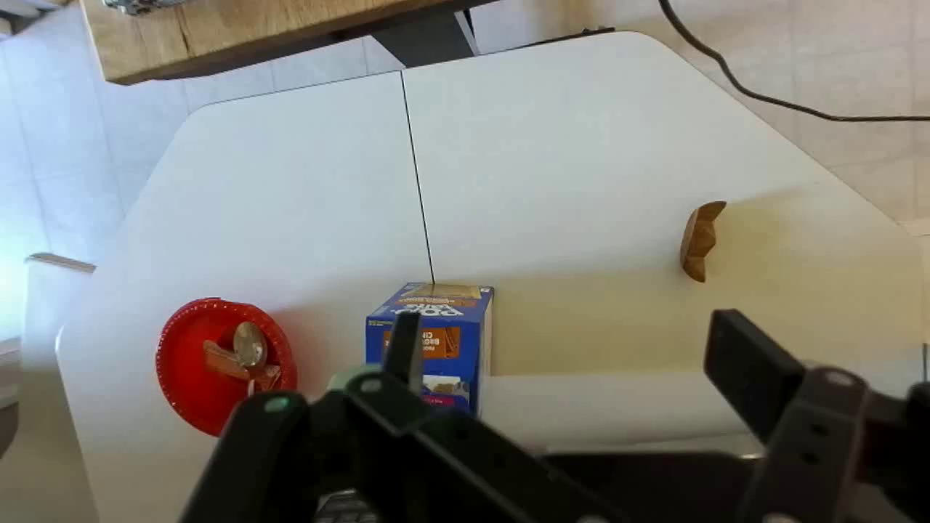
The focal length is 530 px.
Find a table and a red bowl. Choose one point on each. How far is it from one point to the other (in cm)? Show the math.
Table: pixel (290, 197), depth ≈ 55.2 cm
Red bowl: pixel (181, 357), depth ≈ 56.3 cm
Offset in the image plane ≈ 20.6 cm
Depth offset = 56.3 - 55.2 = 1.1 cm
Total distance = sqrt(offset in the image plane^2 + depth offset^2) = sqrt(20.6^2 + 1.1^2) = 20.6 cm
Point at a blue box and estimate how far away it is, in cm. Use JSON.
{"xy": [442, 333], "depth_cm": 40.8}
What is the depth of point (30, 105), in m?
1.437
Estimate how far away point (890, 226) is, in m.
0.488
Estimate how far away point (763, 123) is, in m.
0.488
